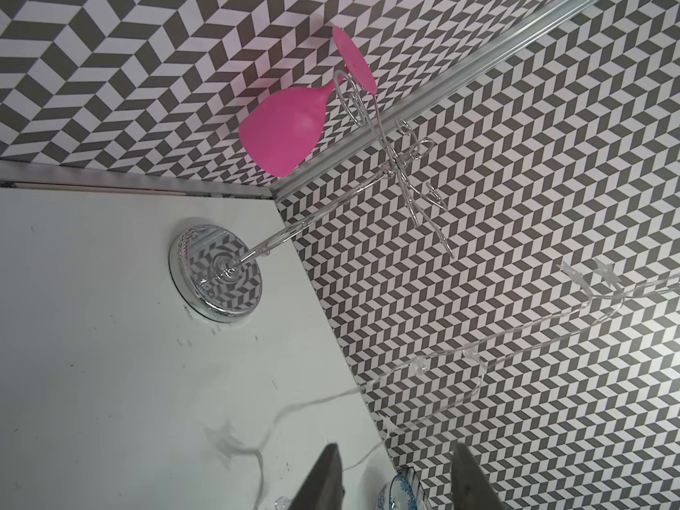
Q: What's the distance to the point at x=633, y=304 from the camera position?
A: about 57.5 centimeters
Q: In this picture, how far from the camera is the point at x=90, y=87?
A: about 32.7 centimeters
Q: Does the point at x=346, y=269 sit beyond the 47 centimeters mark from the camera?
A: yes
Q: Give the depth of the point at x=659, y=96 relative to the camera.
A: about 51.8 centimeters
Q: Find the depth of the point at x=418, y=280.
A: about 72.0 centimeters
Q: Estimate the camera's range to the point at x=645, y=380.
A: about 58.4 centimeters
Q: quick q: the point at x=10, y=289 under 80 centimeters from the cam?
A: yes
